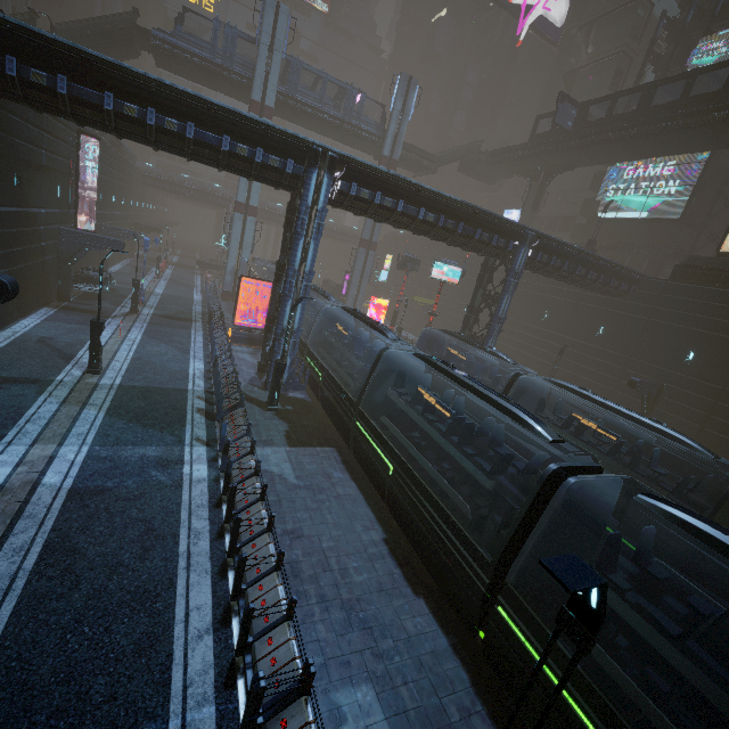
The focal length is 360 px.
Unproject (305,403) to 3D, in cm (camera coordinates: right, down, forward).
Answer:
(-311, 208, 1931)

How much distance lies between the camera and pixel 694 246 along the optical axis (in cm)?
3494

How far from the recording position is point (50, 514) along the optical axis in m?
9.11

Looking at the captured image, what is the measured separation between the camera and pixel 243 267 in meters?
38.7

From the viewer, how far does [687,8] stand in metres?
38.3

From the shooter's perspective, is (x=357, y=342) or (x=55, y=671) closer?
(x=55, y=671)

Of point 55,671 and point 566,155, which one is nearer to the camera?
point 55,671

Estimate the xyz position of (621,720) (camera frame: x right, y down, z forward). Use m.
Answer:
(3.99, 5.54, 5.67)

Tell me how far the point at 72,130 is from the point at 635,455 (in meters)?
36.4

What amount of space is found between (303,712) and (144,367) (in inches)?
674

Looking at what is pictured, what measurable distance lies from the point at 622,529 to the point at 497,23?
301 ft

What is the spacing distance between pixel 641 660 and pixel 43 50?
23.8 m

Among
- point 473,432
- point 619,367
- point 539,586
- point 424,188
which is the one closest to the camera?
point 539,586

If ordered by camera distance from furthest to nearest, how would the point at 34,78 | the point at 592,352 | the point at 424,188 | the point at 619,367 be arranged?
1. the point at 592,352
2. the point at 619,367
3. the point at 424,188
4. the point at 34,78

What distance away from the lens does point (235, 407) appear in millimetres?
15633

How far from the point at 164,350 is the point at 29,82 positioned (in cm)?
1258

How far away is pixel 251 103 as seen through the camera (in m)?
33.9

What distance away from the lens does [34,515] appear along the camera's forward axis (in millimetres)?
8969

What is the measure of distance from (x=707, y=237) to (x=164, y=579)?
157 ft

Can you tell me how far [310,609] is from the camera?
845 centimetres

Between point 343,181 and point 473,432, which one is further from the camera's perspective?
point 343,181

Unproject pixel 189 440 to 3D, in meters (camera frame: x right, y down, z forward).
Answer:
(-6.51, 2.82, 13.58)

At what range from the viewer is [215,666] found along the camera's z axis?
689 centimetres
